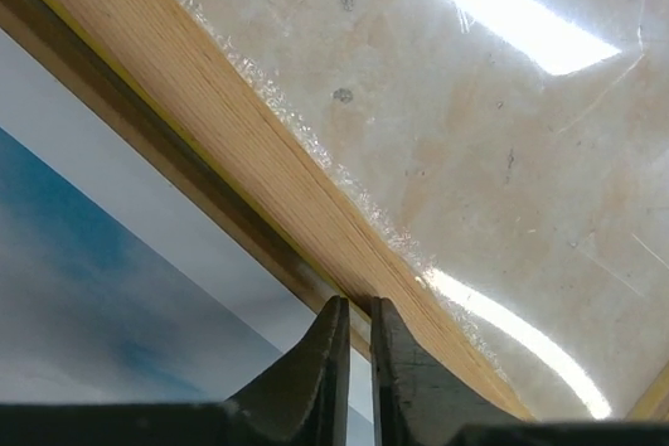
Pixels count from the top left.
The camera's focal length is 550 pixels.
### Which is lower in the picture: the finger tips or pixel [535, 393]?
In the picture, pixel [535, 393] appears lower than the finger tips.

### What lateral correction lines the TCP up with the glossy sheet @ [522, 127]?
It's 5.5 cm right.

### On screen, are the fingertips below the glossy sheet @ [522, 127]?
Yes.

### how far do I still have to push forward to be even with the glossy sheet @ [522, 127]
6.7 cm forward.

